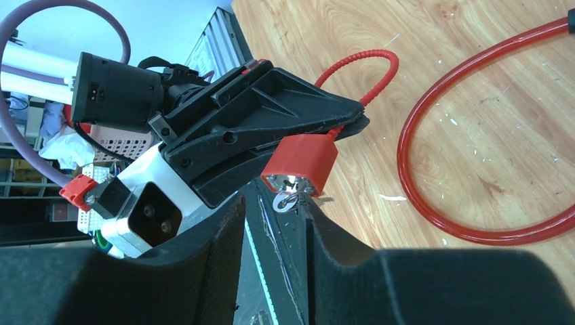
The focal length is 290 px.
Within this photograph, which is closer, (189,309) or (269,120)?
(189,309)

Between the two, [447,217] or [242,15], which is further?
[242,15]

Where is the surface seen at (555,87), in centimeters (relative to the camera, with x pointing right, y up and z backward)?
(23.3, 6.3, -24.9)

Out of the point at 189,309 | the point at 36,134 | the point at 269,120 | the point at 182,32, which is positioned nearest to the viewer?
the point at 189,309

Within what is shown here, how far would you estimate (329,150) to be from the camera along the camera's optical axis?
15.8cm

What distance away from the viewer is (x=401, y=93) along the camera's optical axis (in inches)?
13.73

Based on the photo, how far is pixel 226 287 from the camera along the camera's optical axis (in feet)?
0.286

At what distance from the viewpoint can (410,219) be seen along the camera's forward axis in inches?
12.93

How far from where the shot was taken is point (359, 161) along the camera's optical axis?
38.3 centimetres

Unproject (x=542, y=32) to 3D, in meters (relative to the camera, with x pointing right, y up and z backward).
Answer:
(0.221, 0.110, -0.248)

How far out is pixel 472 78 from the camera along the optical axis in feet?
0.968

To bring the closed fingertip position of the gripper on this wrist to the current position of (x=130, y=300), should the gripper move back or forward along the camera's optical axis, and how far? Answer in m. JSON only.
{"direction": "back", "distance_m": 0.109}

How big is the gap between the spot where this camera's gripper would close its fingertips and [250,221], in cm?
39.5

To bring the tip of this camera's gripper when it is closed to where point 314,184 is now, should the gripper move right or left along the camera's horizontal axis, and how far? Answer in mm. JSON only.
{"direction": "right", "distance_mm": 21}

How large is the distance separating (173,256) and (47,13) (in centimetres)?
76.0

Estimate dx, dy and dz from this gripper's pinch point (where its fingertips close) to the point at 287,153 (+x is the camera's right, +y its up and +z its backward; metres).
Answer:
(0.008, 0.024, -0.013)

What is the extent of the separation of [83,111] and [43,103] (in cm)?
71.2

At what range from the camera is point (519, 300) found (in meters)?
0.031

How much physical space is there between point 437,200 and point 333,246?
0.275 metres

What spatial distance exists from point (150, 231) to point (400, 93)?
305 millimetres

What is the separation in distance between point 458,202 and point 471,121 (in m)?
0.083

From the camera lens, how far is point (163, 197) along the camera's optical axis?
0.209 m

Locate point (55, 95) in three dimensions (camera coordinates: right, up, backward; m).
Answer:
(-0.246, 0.070, -0.310)

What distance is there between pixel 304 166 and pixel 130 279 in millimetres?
115

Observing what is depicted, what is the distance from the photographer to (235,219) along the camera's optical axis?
104 mm

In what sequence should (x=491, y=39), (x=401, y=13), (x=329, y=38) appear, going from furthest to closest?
(x=329, y=38) > (x=401, y=13) > (x=491, y=39)

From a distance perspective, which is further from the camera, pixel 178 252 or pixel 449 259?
pixel 178 252
